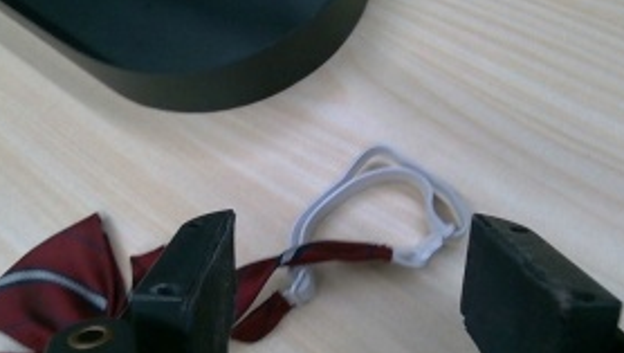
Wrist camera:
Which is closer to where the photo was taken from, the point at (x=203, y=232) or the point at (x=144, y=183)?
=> point at (x=203, y=232)
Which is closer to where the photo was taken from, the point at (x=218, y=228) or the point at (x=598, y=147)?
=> point at (x=218, y=228)
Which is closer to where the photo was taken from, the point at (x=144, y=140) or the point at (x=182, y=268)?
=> point at (x=182, y=268)
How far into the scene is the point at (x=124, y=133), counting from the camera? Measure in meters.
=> 0.214
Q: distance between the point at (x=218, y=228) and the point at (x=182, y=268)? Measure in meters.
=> 0.016
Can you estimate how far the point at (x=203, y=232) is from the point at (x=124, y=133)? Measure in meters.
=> 0.143
